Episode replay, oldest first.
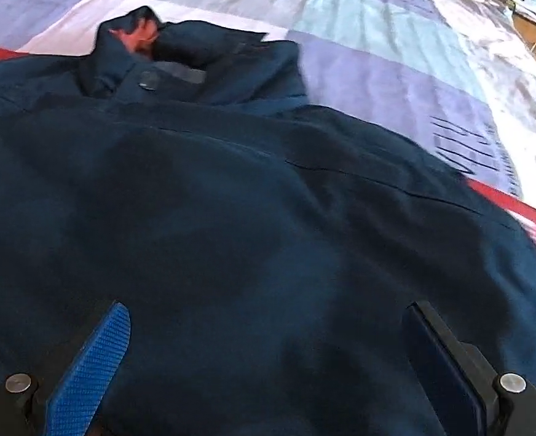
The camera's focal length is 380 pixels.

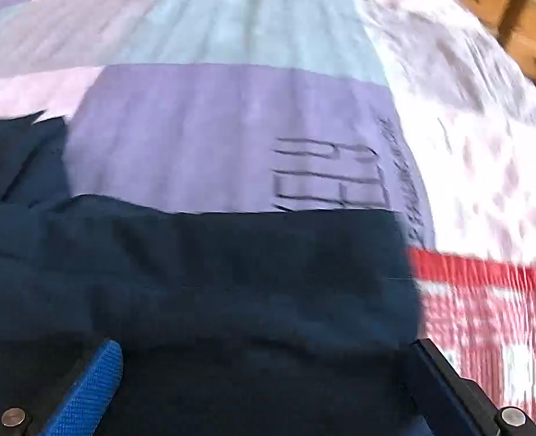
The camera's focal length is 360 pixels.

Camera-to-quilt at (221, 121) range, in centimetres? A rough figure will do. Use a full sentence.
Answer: Measured from the camera, the quilt at (221, 121) is 30 cm away.
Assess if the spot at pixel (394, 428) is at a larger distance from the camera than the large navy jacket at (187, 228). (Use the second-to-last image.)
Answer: no
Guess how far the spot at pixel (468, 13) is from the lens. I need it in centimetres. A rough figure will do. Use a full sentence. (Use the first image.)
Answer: The spot at pixel (468, 13) has a depth from the camera of 85 cm.
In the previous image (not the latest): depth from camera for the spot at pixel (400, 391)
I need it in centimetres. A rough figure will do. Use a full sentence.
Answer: Looking through the camera, the spot at pixel (400, 391) is about 14 cm away.
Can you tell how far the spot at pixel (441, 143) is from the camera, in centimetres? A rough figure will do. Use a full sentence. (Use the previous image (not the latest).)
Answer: From where the picture was taken, the spot at pixel (441, 143) is about 38 cm away.
